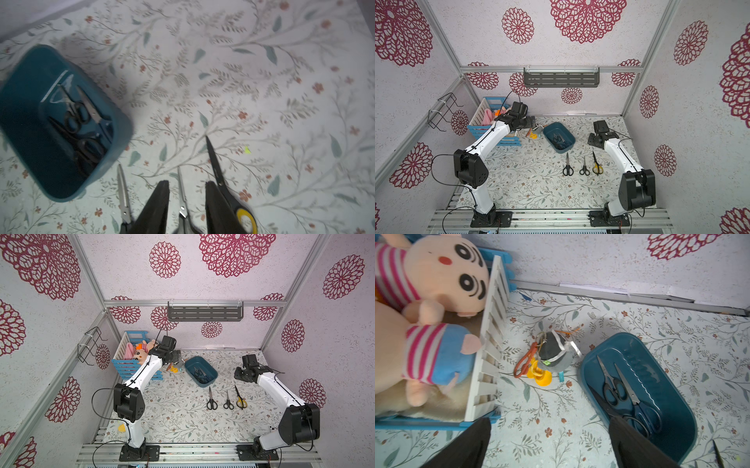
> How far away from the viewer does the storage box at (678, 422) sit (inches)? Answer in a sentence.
The estimated depth of the storage box at (678, 422) from the camera is 10.8 inches.
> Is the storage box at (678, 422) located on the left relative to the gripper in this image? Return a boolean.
false
